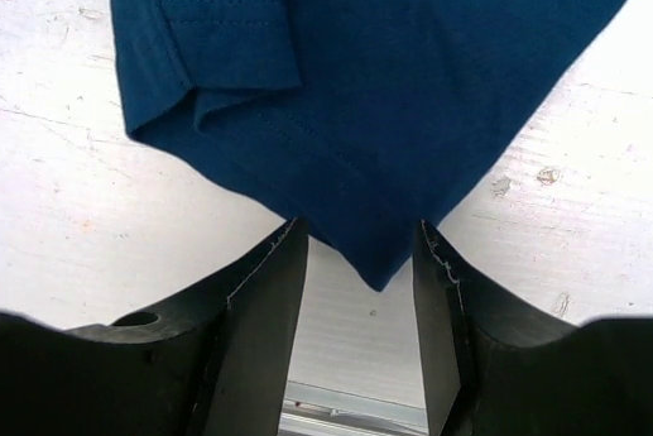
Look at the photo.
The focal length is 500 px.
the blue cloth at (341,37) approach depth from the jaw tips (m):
0.05
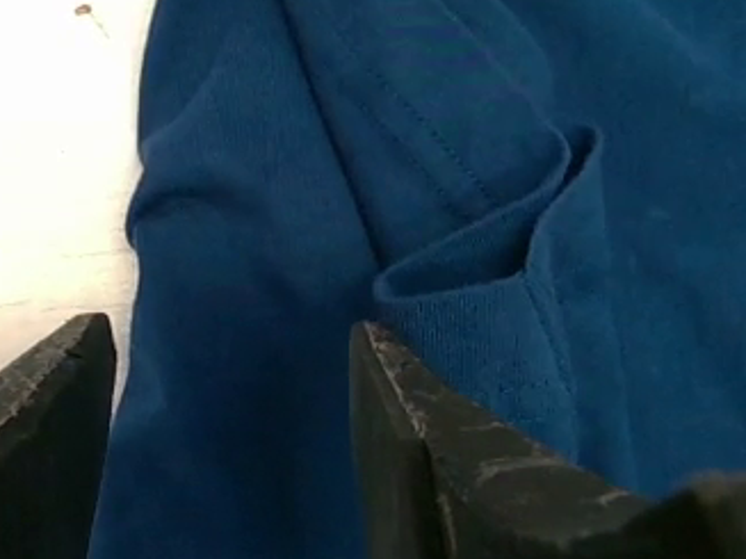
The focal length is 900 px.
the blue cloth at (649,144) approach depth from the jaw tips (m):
0.05
